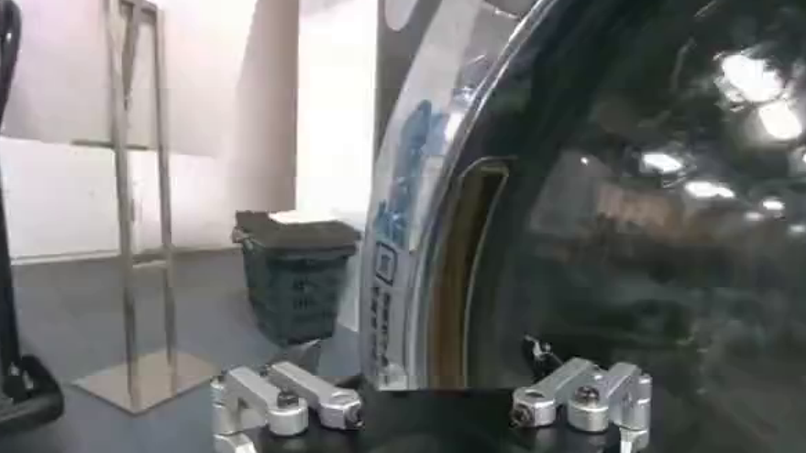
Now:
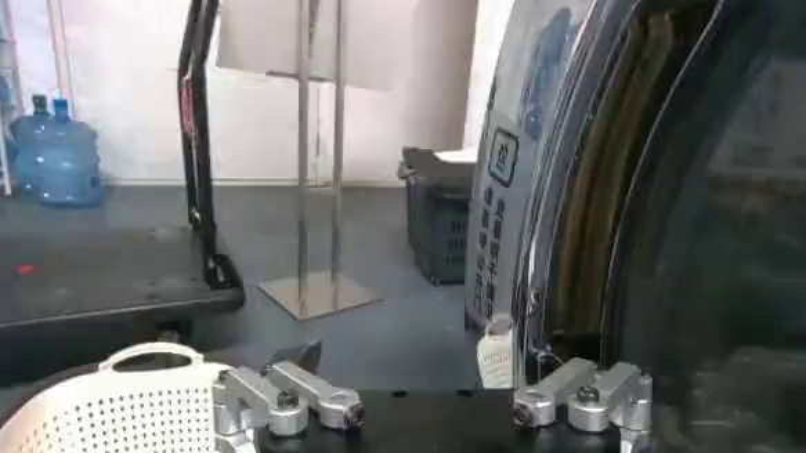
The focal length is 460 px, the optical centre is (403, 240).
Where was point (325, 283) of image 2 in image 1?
[161, 366]
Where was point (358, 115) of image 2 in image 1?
[180, 177]
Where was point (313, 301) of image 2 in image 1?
[147, 389]
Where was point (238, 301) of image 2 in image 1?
[52, 409]
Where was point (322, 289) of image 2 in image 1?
[158, 373]
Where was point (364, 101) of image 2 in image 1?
[186, 165]
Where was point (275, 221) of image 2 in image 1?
[88, 302]
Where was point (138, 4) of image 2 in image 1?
out of view
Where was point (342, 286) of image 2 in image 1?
[180, 365]
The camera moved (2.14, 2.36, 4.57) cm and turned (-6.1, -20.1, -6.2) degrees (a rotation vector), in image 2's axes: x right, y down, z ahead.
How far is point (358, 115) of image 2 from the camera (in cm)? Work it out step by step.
Match in image 1: (180, 177)
Lens distortion: small
Without the rotation = (180, 177) rotated by (6.1, 20.1, 6.2) degrees = (364, 120)
Shift in x = 364 − 358 = 6 px, too small to triangulate
Depth ≈ 290.2 cm
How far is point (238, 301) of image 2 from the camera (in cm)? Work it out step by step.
Match in image 1: (52, 409)
Lens distortion: small
Without the rotation = (52, 409) rotated by (6.1, 20.1, 6.2) degrees = (255, 308)
Shift in x = 255 − 238 = 17 px
Pixels from centre = 255 − 403 = -148 px
Depth = (focal length × move right − pixels from centre × move ahead) / shift = (460 × 2.14 − (-148) × 4.57) / 17 = (984.4 − (-676.36)) / 17 = 1660.76 / 17 = 97.7 cm
